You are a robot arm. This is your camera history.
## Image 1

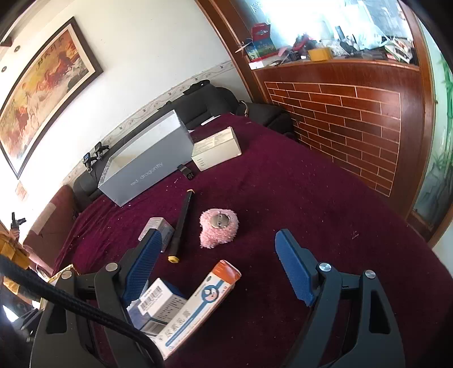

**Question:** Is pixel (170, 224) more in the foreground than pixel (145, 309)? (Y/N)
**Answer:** N

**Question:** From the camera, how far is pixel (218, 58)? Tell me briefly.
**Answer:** Roughly 138.9 cm from the viewpoint.

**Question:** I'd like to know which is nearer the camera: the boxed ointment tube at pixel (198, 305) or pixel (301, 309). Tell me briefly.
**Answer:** Pixel (301, 309).

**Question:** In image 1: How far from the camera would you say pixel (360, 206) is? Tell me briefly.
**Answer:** Roughly 14.9 cm from the viewpoint.

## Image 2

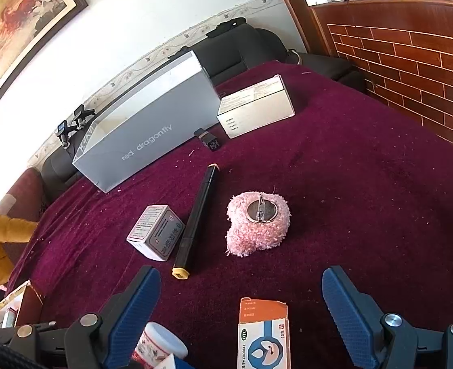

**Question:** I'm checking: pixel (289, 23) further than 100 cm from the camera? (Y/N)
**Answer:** Y

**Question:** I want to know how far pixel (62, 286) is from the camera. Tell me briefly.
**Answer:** Roughly 30.1 cm.

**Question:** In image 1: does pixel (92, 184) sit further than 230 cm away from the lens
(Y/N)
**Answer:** N

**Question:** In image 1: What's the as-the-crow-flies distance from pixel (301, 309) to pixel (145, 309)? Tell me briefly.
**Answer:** ~15.8 cm

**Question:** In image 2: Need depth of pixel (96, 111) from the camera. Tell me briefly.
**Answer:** 153.9 cm or so.

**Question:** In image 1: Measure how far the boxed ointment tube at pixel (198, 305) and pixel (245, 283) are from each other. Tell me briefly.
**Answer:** They're about 5.4 cm apart.

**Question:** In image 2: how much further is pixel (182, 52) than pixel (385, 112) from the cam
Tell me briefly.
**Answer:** About 116.3 cm.

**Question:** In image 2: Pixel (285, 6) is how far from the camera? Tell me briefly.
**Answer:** Maybe 137.0 cm.

